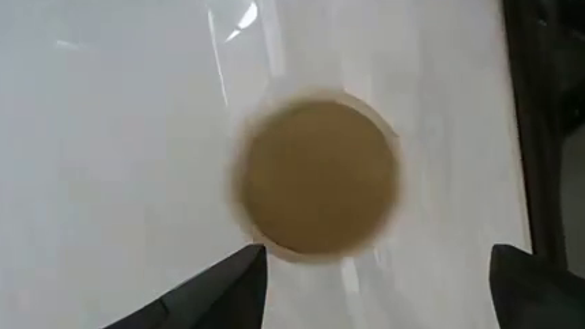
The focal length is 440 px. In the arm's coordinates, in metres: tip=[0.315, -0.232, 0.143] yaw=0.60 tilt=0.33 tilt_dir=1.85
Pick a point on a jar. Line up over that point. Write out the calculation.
Jar: pixel (319, 178)
Going straight down, the gripper lands at: (360, 242)
Offset right in the image: about -0.013 m
Offset up in the image: about 0.021 m
Image right, in the arm's axes = (cos(yaw), sin(yaw)) = (cos(0.60), sin(0.60)) = (0.825, 0.565)
Image up, in the arm's axes = (-sin(yaw), cos(yaw)) = (-0.565, 0.825)
Move = offset right * image right + offset up * image up = -0.013 * (0.825, 0.565) + 0.021 * (-0.565, 0.825) = (-0.023, 0.010) m
Goal = tip + move = (0.315, -0.232) + (-0.023, 0.010) = (0.292, -0.222) m
Distance to move = sqrt((-0.023)^2 + 0.010^2) = 0.025 m
Lined up already (within 0.02 m)? 0.025 >= 0.02, so no
